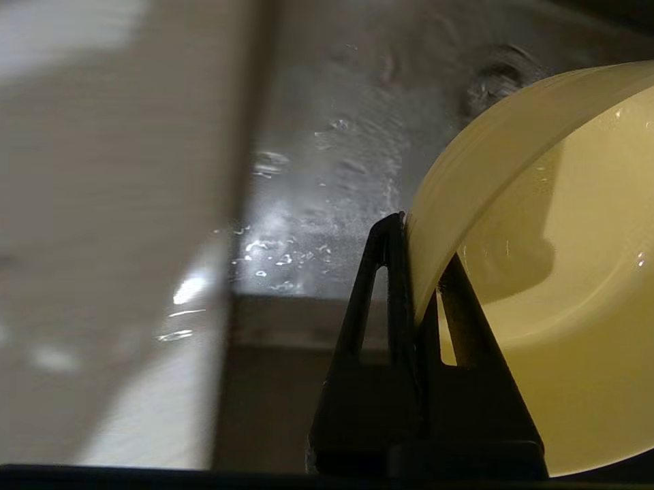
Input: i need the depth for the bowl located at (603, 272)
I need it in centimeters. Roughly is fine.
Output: Around 16 cm.
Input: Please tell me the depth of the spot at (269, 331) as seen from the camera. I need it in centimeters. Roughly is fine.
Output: Around 44 cm.
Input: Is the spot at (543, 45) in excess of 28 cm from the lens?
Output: Yep.
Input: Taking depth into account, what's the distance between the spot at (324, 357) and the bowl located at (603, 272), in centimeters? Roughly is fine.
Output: Around 33 cm.
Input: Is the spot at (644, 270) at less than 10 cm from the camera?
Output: Nope.
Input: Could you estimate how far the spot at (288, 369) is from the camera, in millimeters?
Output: Around 428 mm.
